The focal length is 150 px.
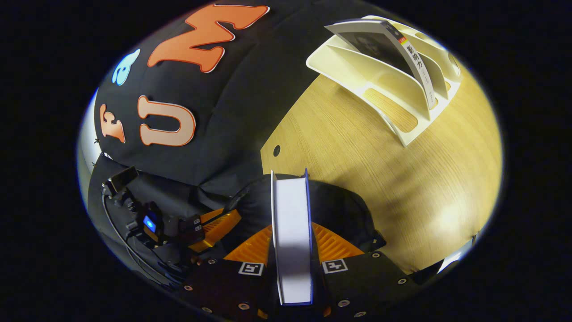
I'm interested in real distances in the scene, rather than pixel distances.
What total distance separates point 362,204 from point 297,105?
519mm

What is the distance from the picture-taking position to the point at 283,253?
9.8 cm

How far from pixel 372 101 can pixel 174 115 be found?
2.241 ft

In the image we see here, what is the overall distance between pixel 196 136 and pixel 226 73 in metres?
0.34

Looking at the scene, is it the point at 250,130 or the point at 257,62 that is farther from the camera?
the point at 250,130

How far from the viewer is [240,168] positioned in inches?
34.58

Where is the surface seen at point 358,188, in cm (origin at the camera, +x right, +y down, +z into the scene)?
(16.5, 6.0, 29.8)

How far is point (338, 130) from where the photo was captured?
38.5cm

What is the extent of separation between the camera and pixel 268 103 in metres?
0.54

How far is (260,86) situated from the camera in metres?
0.46

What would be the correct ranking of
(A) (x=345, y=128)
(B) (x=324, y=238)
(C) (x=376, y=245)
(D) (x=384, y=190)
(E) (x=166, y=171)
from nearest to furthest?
1. (B) (x=324, y=238)
2. (C) (x=376, y=245)
3. (D) (x=384, y=190)
4. (A) (x=345, y=128)
5. (E) (x=166, y=171)

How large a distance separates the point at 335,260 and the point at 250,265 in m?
0.05

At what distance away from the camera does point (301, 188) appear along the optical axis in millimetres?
122

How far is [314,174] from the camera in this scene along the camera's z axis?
427mm

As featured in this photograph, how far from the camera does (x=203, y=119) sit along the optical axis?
48.9 centimetres

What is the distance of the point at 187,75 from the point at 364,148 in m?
0.59

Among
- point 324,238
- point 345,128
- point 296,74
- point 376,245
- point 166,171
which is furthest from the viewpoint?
point 166,171

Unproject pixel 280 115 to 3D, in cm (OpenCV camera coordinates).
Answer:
(-2.7, -26.2, 62.9)

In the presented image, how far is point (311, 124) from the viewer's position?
488 mm

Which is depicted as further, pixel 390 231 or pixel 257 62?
pixel 257 62

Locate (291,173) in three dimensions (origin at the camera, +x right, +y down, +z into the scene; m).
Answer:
(0.017, 0.035, 0.527)

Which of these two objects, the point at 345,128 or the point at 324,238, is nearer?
the point at 324,238

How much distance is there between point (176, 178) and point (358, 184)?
96.5cm
